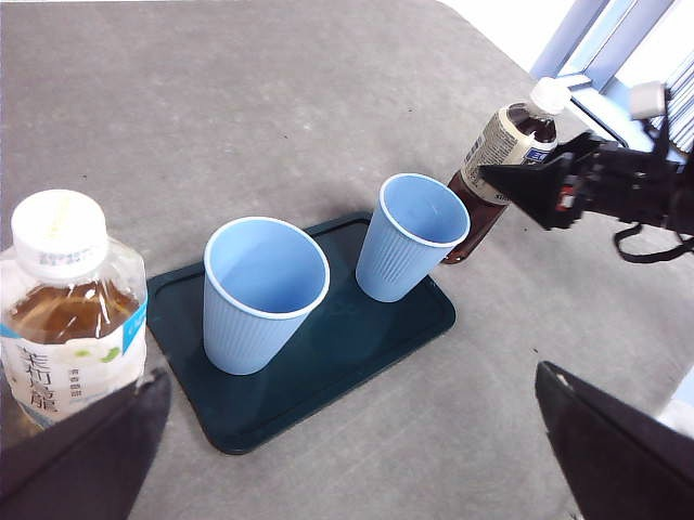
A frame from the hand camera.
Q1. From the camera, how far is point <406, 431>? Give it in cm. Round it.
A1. About 41 cm.

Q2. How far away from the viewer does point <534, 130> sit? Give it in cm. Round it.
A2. 44 cm.

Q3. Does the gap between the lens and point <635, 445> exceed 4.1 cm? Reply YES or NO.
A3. YES

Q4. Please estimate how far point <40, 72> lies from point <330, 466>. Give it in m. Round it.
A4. Around 0.49 m, point to point.

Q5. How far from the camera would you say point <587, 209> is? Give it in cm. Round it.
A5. I'd estimate 42 cm.

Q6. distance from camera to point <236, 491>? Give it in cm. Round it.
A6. Roughly 34 cm from the viewpoint.

